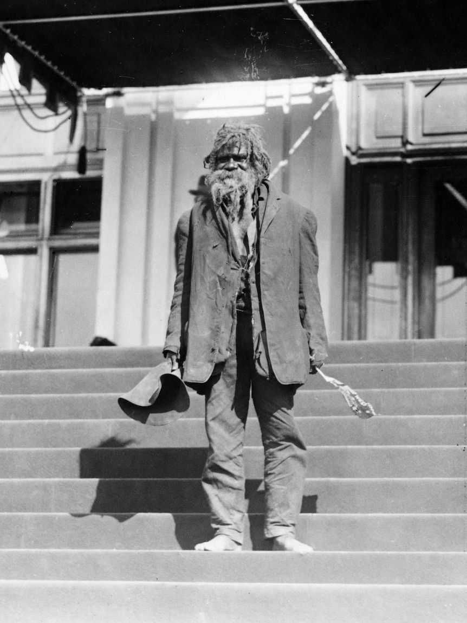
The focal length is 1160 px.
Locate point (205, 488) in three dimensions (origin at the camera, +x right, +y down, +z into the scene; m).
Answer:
(-0.13, 0.82, 5.39)

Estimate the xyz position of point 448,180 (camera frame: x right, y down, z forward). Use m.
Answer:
(2.16, -1.31, 11.70)

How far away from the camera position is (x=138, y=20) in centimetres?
1089

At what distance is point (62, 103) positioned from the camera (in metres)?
12.4

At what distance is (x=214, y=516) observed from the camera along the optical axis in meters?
5.36

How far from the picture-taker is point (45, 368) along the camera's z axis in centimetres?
873

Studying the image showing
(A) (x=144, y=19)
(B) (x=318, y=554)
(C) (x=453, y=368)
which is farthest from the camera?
(A) (x=144, y=19)

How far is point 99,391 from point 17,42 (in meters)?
5.05

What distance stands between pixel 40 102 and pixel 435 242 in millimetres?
4422

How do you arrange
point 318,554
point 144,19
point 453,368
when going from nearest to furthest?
point 318,554 < point 453,368 < point 144,19

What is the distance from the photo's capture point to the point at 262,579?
4914 mm

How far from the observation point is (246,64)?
38.3 feet

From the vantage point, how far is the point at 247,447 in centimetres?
657

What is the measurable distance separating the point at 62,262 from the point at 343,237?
3123 mm

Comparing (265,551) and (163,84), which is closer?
(265,551)

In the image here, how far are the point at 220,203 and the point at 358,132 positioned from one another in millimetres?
6418

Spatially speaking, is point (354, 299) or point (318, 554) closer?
point (318, 554)

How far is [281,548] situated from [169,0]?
6.44m

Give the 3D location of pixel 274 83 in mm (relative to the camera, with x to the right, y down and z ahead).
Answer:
(417, -2293, 11695)

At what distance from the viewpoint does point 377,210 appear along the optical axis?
1175cm

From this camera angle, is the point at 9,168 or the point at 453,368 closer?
the point at 453,368

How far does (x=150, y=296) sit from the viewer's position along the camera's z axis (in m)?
11.7

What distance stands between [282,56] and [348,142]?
3.64 ft
